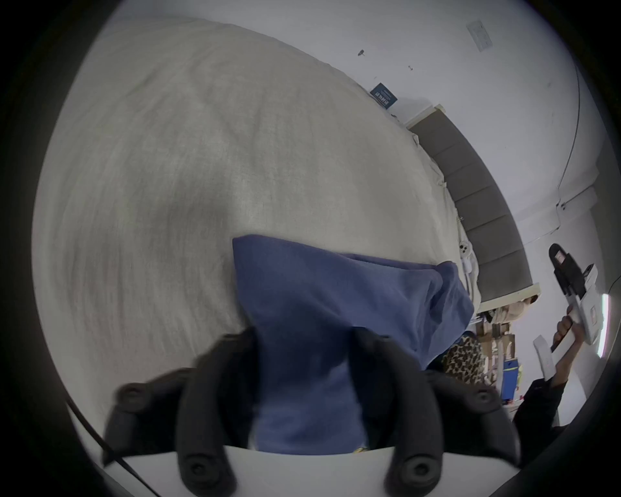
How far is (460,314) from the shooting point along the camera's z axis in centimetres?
24.6

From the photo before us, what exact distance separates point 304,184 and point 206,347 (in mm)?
158

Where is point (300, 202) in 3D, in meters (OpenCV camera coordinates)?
(-0.009, -0.042, 0.162)

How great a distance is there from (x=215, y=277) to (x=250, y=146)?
0.120 metres

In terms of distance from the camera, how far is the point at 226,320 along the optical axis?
9.7 cm

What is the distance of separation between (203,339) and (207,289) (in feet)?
0.098

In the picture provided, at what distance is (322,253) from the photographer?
0.146m

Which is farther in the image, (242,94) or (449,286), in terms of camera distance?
(449,286)

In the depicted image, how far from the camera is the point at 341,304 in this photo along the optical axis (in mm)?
141

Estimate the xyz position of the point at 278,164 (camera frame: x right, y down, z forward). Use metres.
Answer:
(-0.031, -0.079, 0.159)

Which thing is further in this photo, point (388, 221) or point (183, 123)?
point (388, 221)

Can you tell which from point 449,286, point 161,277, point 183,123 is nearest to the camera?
point 161,277

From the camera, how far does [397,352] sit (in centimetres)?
7.5

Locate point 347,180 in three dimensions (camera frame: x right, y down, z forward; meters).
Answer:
(0.046, -0.088, 0.222)

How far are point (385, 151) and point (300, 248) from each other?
373 mm

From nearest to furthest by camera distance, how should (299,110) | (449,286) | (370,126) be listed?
1. (299,110)
2. (449,286)
3. (370,126)

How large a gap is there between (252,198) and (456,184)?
3.280 feet

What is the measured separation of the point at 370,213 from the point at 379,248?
50 millimetres

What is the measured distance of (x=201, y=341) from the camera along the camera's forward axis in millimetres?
83

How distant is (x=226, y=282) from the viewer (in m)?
0.104

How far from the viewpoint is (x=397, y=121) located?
0.867m

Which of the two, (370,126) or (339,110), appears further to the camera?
(370,126)

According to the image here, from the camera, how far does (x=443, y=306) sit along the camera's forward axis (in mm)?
223
